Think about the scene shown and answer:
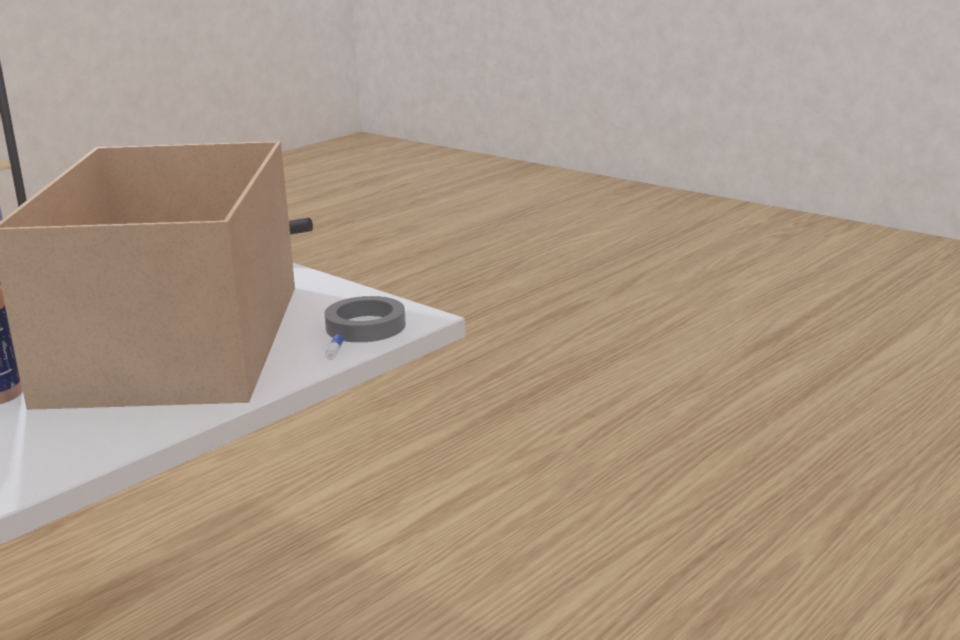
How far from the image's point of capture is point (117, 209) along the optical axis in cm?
161.5

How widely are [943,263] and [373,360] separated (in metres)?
3.140

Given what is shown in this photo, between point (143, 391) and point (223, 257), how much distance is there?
195mm

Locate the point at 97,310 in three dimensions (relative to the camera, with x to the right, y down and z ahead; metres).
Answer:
(-0.430, -0.011, 1.272)

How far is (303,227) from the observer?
1.733m

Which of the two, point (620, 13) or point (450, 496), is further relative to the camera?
point (620, 13)

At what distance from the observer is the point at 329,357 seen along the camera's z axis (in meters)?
1.421

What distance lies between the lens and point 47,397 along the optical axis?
131.2cm

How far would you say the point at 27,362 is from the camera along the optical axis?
1295 millimetres

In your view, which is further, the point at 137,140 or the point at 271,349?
the point at 137,140

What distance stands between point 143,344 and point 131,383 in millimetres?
53

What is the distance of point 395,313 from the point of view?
149.8cm

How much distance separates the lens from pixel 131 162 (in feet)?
5.216

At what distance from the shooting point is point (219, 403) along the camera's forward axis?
4.321 feet

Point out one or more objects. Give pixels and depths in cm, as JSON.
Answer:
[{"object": "battery", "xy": [334, 347], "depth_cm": 142.6}]

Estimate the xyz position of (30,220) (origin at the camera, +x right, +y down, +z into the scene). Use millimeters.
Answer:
(-531, -117, 1335)

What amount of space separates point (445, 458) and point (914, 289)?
1.872 m

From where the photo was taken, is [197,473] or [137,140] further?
[137,140]
